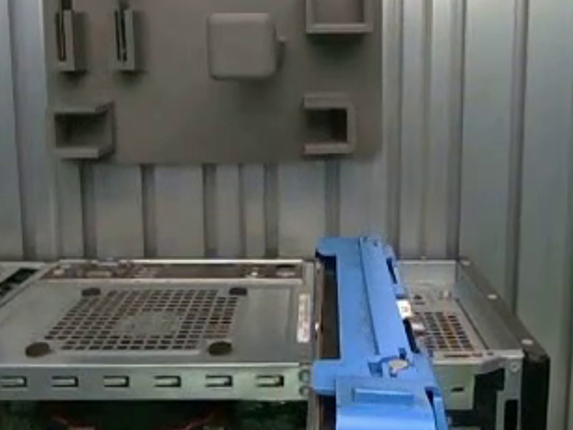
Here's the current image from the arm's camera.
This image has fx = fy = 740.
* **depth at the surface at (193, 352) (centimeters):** 33.4
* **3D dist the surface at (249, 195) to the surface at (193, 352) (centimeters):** 16.6
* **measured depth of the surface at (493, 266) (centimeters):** 48.6
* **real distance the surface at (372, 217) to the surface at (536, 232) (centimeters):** 11.0
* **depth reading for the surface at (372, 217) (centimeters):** 48.2
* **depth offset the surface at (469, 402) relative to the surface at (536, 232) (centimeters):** -15.8
